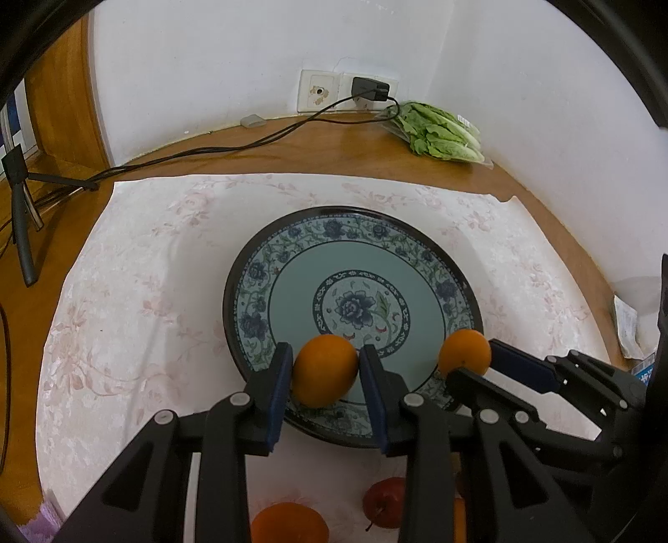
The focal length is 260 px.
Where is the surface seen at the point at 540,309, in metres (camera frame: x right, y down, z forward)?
(0.241, 0.026, 0.206)

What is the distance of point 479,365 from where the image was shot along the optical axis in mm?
119

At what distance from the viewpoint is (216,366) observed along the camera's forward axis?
5.29 inches

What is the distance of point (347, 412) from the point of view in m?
0.12

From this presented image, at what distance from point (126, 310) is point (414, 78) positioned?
0.72m

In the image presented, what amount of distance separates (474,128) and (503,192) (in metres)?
0.16

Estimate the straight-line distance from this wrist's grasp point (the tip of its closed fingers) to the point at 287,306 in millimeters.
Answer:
44

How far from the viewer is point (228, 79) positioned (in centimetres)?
27.2

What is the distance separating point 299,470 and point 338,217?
183 mm

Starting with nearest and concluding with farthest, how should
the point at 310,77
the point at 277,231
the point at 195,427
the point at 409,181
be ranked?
1. the point at 195,427
2. the point at 277,231
3. the point at 409,181
4. the point at 310,77

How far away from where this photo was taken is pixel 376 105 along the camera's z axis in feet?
1.52

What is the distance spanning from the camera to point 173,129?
0.28m

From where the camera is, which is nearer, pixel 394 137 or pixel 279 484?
pixel 279 484

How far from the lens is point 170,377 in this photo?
124 mm

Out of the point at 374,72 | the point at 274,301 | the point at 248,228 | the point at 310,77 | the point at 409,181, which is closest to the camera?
the point at 274,301

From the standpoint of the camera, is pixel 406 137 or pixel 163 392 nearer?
pixel 163 392

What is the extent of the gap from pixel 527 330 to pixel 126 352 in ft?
1.09

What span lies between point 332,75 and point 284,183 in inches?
11.97

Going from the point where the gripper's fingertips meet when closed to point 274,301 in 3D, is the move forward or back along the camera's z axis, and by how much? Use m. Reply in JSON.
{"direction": "forward", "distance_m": 0.030}

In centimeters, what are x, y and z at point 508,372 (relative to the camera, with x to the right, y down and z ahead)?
(11.4, 5.4, 12.0)

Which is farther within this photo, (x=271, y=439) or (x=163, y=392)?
(x=163, y=392)

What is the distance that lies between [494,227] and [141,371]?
0.39 metres

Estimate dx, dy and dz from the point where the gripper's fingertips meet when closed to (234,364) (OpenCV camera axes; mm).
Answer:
(-51, 11, 7)

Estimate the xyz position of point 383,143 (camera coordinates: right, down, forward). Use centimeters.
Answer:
(10.0, -23.5, 36.9)

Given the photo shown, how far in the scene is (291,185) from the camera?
0.26 metres

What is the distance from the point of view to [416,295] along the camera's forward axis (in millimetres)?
184

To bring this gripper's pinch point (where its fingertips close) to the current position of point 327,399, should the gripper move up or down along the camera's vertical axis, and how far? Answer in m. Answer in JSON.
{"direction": "down", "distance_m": 0.019}
